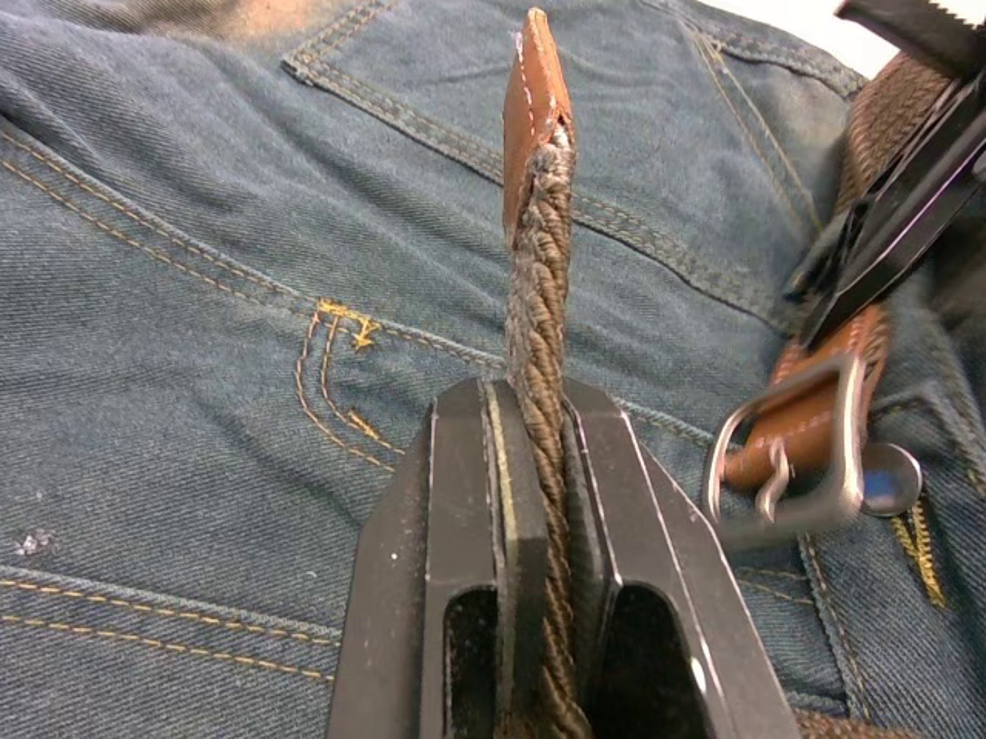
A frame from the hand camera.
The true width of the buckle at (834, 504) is 3 cm.
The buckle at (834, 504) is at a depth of 12 cm.
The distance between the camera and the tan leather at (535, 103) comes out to 8 cm.
